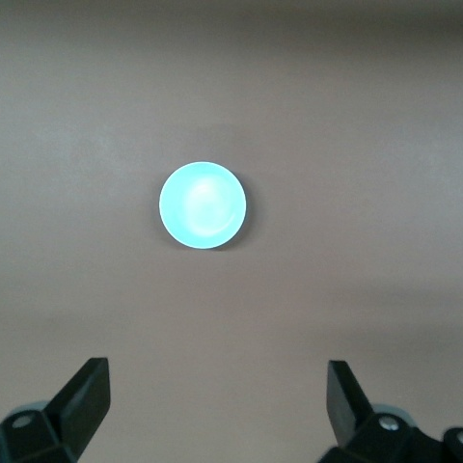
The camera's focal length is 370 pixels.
Could you tell me the width of the light blue bowl?
Answer: 0.12m
distance from camera to the light blue bowl?
Answer: 0.56m
